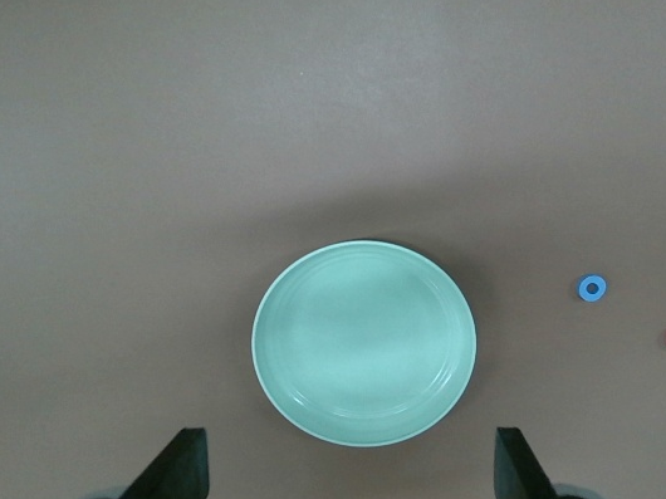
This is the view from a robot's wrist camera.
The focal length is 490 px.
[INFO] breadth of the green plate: 7.7 inches.
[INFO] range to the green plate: 17.7 inches.
